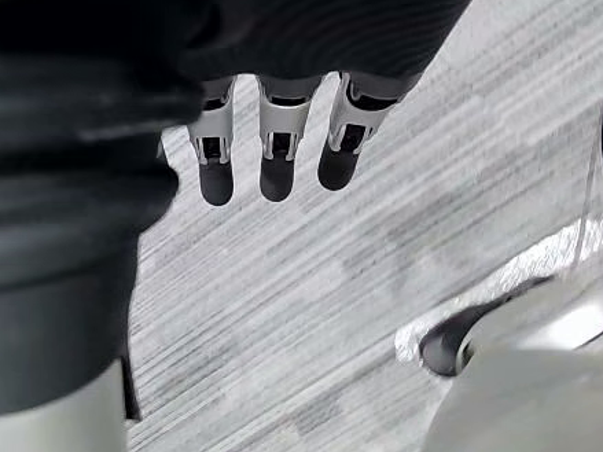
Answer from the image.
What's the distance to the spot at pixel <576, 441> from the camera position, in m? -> 0.158
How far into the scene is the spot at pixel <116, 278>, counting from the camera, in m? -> 0.058
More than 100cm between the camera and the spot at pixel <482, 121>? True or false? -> False.
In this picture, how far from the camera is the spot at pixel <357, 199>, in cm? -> 57.6
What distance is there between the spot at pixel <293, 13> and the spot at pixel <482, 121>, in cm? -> 55.1
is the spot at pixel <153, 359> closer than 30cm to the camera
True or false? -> False.
